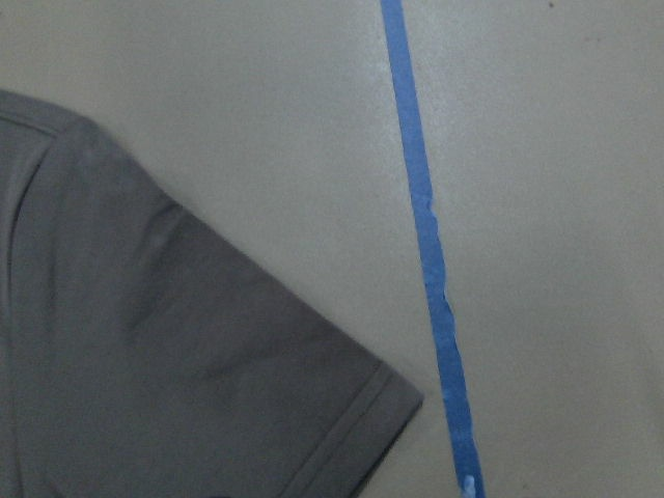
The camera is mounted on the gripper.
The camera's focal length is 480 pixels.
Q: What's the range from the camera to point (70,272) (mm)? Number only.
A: 233
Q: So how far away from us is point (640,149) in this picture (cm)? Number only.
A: 21.8
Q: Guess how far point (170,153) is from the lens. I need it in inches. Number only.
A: 9.5
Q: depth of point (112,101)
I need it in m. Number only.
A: 0.251
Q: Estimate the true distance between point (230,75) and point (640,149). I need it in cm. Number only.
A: 20.0
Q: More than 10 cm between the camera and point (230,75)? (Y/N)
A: Y.
